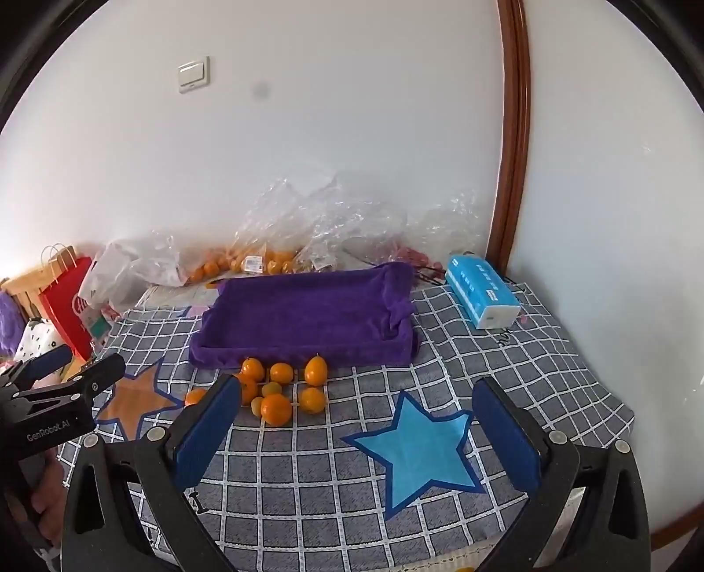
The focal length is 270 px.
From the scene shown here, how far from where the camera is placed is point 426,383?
0.357 m

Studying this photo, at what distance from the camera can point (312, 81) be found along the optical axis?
1.507ft

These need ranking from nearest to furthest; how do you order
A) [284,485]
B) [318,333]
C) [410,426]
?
[284,485]
[410,426]
[318,333]

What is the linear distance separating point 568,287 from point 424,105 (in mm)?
529

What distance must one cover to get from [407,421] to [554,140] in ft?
2.131

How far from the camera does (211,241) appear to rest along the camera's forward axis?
64.9 centimetres

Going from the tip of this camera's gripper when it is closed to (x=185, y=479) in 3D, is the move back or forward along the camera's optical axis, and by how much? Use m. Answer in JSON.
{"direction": "back", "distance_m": 0.073}

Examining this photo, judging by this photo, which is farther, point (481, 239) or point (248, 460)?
point (481, 239)

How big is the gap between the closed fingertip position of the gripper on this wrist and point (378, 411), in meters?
0.224

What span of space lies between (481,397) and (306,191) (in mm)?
617

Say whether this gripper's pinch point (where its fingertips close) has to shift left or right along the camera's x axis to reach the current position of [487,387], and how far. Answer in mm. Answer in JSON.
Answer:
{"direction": "right", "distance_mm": 51}

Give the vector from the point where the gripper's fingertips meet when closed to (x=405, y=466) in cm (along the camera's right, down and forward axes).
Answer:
(5.3, 15.1, 13.2)

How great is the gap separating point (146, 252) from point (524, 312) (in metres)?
1.019

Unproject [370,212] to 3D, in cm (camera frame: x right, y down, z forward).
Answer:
(2.6, -17.8, 53.3)

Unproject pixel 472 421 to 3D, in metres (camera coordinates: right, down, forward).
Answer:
(0.145, 0.153, 0.296)

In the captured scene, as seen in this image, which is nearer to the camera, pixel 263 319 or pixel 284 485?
pixel 284 485

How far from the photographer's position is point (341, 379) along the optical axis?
371mm

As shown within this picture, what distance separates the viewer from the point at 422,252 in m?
0.623

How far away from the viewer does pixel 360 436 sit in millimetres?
293

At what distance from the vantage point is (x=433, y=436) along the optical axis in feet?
0.954

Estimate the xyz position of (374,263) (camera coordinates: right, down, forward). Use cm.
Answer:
(3.7, -8.0, 58.5)

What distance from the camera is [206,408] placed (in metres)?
0.079

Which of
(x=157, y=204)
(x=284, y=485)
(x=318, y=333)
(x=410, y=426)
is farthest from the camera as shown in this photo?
(x=157, y=204)

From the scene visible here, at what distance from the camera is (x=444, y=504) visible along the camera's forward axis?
0.221 meters

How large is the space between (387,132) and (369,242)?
0.276 metres

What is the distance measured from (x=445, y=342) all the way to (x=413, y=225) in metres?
0.333

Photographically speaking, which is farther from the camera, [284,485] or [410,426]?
[410,426]
